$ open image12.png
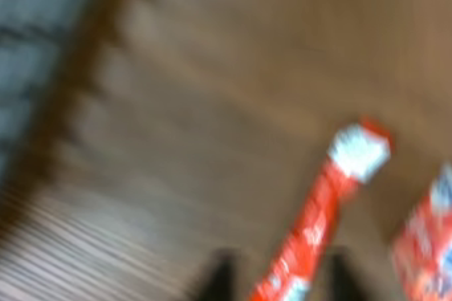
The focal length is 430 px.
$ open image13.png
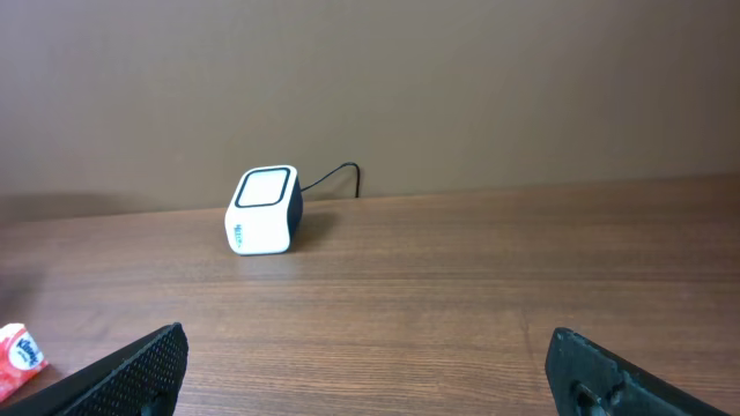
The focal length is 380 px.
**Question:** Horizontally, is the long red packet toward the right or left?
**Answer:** Left.

